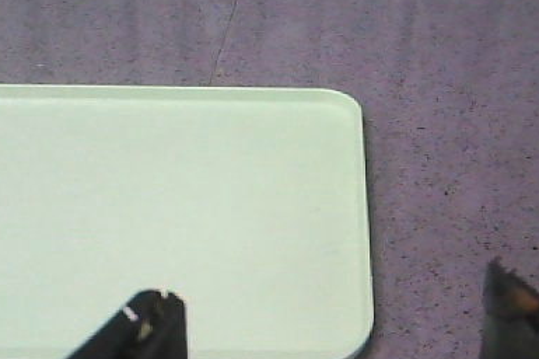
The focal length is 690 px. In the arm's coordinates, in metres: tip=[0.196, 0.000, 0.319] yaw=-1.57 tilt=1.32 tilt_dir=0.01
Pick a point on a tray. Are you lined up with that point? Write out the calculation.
Tray: pixel (32, 204)
Spot straight below the gripper: below the picture
Error right in the picture: about -0.200 m
Error up in the picture: about 0.277 m
Picture right, in the arm's axes = (cos(yaw), sin(yaw)) = (cos(-1.57), sin(-1.57)) = (0.001, -1.000)
Picture up, in the arm's axes = (-sin(yaw), cos(yaw)) = (1.000, 0.001)
Move = error right * picture right + error up * picture up = -0.200 * (0.001, -1.000) + 0.277 * (1.000, 0.001) = (0.277, 0.200) m
Target = tip + move = (0.196, 0.000) + (0.277, 0.200) = (0.473, 0.200) m
Distance to move = sqrt(0.277^2 + 0.200^2) = 0.342 m
Lined up (within 0.02 m)? 0.342 >= 0.02, so no
